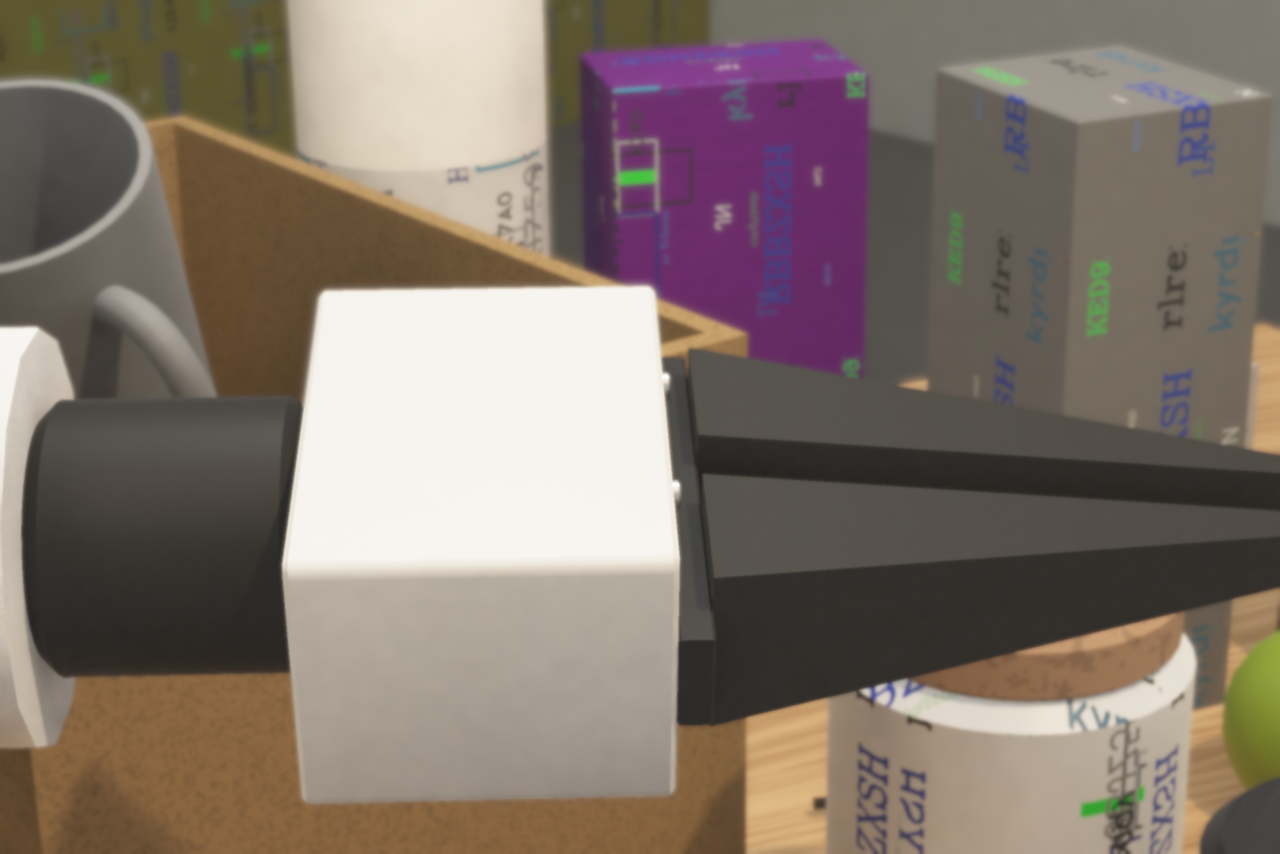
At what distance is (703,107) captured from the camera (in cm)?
87.6

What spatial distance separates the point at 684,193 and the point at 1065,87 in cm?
18.9

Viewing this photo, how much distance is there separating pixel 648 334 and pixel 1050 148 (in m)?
0.306

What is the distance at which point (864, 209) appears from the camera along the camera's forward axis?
0.903 meters

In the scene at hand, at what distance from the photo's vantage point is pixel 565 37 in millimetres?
4352

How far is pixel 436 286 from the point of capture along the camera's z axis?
0.723 m

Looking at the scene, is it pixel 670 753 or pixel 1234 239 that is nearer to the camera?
pixel 670 753

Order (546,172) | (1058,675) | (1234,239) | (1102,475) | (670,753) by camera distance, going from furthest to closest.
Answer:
(546,172), (1234,239), (1058,675), (1102,475), (670,753)

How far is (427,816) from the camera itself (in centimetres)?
60.2

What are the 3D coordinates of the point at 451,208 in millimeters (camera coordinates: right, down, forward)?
(-64, -74, 837)

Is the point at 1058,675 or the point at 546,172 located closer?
the point at 1058,675

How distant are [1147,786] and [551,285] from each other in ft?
0.715

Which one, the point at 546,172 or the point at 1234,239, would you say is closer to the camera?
the point at 1234,239

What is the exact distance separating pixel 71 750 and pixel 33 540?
0.473 ft

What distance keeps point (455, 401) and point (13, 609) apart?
0.080 m

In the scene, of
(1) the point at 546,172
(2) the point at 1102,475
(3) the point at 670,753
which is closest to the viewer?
(3) the point at 670,753

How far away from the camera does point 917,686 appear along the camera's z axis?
0.554 metres

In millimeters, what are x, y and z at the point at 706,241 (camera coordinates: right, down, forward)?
(24, -67, 894)

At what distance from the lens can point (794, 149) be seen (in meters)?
0.889

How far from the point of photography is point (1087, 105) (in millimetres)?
712

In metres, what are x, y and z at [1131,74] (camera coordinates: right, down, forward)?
(0.149, -0.107, 0.748)

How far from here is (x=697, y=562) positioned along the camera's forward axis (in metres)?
0.405

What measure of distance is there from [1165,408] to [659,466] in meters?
0.377
